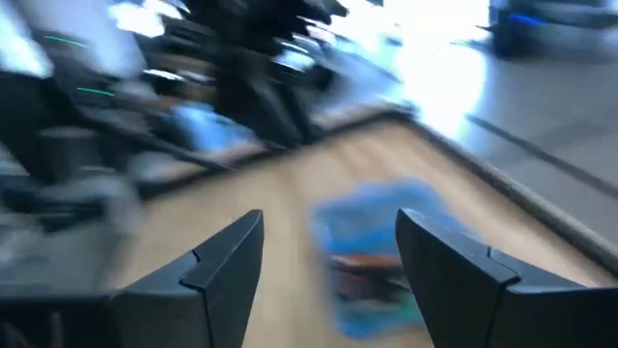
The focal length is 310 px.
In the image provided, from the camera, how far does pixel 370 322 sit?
404 mm

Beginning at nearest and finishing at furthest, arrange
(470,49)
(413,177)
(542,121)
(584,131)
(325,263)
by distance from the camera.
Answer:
(325,263) → (413,177) → (584,131) → (542,121) → (470,49)

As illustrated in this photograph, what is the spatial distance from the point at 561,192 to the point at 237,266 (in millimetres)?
2129

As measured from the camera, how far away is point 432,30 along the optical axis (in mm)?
3762

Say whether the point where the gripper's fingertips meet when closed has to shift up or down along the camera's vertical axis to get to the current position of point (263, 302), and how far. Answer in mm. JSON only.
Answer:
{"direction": "down", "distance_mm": 175}

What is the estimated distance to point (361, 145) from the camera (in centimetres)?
78.2

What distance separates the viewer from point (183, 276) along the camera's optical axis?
62 millimetres

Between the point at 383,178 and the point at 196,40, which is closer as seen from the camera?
the point at 196,40

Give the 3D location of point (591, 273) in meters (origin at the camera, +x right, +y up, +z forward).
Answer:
(0.356, -0.126, 0.391)

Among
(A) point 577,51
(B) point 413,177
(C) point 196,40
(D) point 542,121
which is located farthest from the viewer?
(A) point 577,51

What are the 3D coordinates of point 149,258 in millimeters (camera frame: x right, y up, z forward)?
(-311, -169, 617)

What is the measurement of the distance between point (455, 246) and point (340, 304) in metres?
0.394

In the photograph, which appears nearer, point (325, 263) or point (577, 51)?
point (325, 263)

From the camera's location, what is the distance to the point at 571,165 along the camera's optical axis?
5.976ft

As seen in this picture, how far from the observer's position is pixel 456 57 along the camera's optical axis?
3.677 metres

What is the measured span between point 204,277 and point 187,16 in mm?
211

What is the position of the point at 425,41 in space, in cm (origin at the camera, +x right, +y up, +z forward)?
(144.6, 161.2, 383.5)

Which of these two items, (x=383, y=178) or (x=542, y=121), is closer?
(x=383, y=178)

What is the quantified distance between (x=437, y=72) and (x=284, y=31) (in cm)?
366.7

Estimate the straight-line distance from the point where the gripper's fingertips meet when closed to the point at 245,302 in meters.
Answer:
0.041

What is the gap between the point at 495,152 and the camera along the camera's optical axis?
2.085 meters

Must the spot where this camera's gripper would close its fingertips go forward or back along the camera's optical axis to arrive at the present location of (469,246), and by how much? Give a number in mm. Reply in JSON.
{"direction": "back", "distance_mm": 32}

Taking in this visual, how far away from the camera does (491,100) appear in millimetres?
2667

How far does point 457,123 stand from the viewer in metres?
2.495

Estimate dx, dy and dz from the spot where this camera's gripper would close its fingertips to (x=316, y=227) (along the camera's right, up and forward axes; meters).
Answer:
(0.006, -0.081, 0.467)

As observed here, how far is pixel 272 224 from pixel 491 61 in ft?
11.981

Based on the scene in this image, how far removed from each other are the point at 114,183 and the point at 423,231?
806 millimetres
